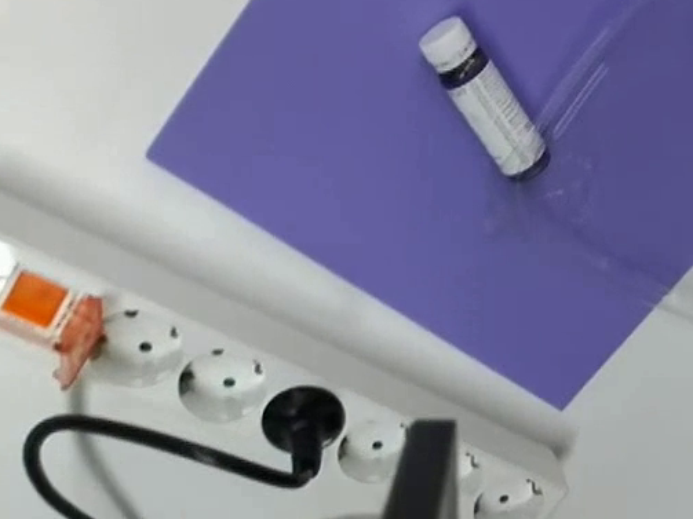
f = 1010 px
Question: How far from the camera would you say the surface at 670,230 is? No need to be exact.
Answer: 52 cm

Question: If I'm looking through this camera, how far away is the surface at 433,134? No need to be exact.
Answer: 48 cm

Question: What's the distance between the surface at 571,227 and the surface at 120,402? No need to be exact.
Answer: 23 cm

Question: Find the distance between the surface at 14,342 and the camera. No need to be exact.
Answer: 47 cm

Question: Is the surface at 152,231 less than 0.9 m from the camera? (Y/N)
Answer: Y

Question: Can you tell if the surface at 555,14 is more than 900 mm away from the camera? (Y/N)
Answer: N

